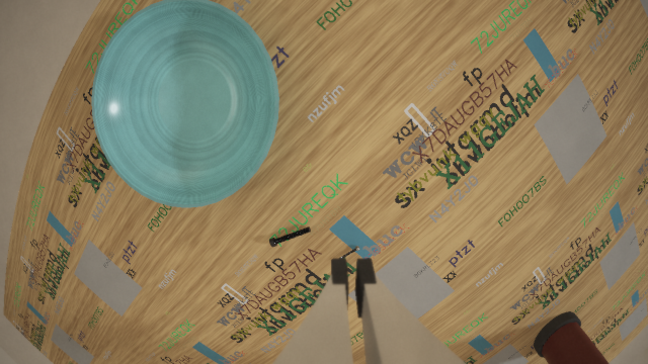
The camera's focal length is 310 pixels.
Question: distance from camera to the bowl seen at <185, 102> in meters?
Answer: 0.266 m

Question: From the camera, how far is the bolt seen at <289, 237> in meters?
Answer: 0.306 m

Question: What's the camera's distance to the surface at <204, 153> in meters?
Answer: 0.279 m

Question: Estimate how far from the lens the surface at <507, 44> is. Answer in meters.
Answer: 0.248 m

